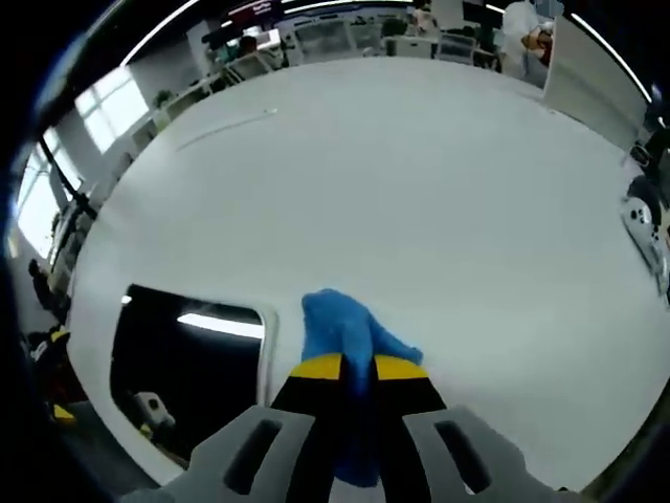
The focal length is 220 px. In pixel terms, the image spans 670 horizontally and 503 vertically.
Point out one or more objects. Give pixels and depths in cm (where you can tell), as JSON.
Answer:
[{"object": "mirror", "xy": [190, 363]}, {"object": "blue cloth", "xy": [345, 328], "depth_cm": 11.1}]

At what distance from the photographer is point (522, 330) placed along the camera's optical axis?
0.379 feet

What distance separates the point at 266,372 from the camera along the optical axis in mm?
122

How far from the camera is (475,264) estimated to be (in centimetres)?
14.7

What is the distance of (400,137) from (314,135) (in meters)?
0.113

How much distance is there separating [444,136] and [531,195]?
0.132 meters

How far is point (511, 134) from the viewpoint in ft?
0.788

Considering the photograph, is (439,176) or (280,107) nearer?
(439,176)

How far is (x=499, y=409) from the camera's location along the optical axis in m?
0.092

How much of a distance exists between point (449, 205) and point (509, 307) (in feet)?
0.330

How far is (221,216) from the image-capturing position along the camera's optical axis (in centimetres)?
20.7

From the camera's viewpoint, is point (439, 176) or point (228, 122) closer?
point (439, 176)

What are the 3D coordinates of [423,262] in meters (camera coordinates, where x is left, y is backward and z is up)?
(-0.056, -0.154, -0.004)

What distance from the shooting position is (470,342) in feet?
0.395

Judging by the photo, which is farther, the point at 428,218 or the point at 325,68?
the point at 325,68

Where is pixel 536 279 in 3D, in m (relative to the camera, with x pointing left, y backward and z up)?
(-0.157, -0.132, -0.019)

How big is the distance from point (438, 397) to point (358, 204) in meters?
0.159

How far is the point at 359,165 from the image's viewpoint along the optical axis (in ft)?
0.713
